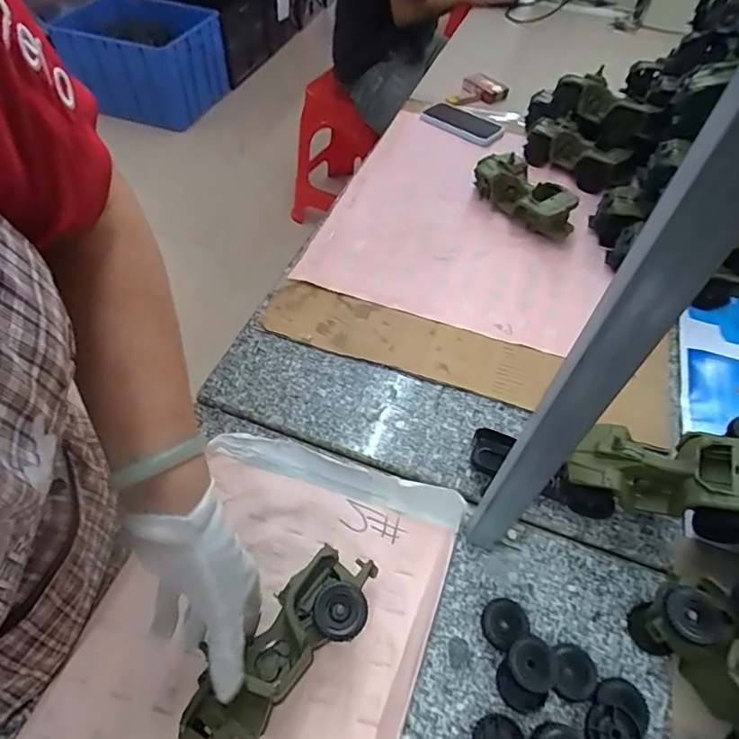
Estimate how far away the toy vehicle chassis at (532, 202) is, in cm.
81.6
